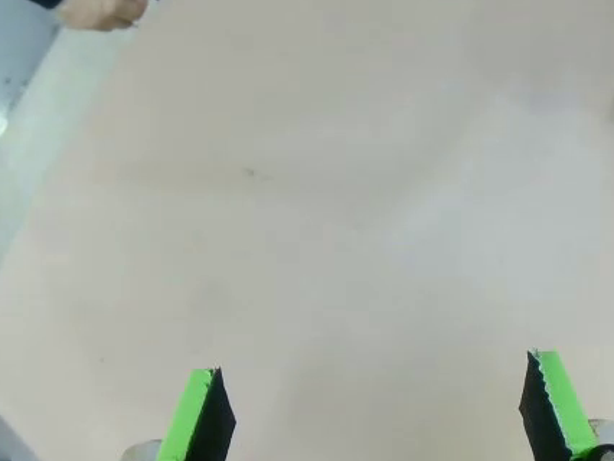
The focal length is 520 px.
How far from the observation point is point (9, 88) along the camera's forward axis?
5.569 feet

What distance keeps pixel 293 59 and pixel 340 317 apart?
19.9 cm

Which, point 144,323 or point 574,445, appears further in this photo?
point 144,323

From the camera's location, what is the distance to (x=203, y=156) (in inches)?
15.81

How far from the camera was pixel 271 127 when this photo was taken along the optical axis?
1.281 ft

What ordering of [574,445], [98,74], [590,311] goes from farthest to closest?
[98,74]
[590,311]
[574,445]

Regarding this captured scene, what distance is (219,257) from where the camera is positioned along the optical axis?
15.31 inches

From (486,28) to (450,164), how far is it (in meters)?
0.11

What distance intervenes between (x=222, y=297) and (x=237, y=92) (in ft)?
0.52

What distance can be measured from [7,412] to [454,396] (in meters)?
0.41

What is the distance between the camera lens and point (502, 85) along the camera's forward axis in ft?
1.16

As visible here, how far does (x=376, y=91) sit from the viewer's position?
1.228 feet

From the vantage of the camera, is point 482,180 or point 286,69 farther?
point 286,69

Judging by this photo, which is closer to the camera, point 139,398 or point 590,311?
point 590,311

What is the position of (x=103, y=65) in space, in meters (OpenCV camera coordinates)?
(-0.663, -0.523, 1.539)

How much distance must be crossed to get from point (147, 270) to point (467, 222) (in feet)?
0.81

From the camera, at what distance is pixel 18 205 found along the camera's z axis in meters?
1.59

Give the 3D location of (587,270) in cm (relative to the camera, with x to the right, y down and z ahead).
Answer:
(19.3, 2.7, 32.4)

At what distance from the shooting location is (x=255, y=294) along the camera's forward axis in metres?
0.38

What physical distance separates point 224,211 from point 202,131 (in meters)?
0.07

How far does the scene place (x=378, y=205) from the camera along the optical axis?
1.196 ft

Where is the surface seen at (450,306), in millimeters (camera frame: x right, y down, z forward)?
(97, 52, 345)

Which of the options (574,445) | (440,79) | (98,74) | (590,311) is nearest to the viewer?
(574,445)
